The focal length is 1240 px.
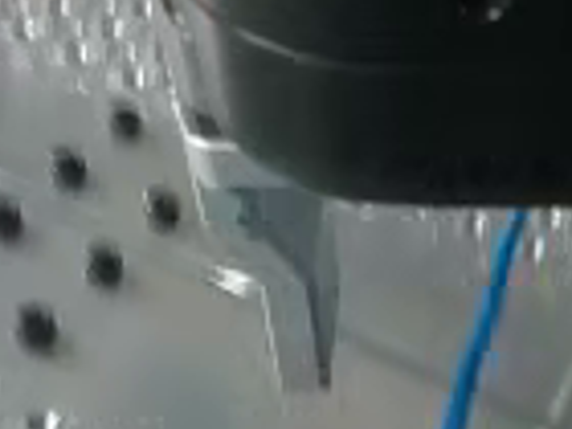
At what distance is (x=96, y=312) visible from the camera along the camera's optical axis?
0.326 m

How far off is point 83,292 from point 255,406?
0.056m

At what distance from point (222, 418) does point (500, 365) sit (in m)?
0.081

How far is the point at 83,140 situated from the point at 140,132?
0.058ft

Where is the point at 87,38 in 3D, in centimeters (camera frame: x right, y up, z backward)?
(-6.4, 5.8, -42.8)

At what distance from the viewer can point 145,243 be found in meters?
0.351

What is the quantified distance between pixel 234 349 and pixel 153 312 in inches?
0.93

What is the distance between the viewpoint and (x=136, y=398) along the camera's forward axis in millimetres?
306

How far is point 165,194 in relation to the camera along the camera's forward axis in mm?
367

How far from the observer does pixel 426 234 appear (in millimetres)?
376

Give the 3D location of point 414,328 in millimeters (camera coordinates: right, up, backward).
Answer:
(35, -32, -343)

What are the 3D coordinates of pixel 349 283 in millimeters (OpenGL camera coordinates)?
(18, -20, -353)

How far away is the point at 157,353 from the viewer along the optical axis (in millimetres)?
319

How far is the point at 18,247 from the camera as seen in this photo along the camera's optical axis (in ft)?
1.120

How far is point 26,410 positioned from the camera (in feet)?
0.973

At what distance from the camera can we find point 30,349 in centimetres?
31.2
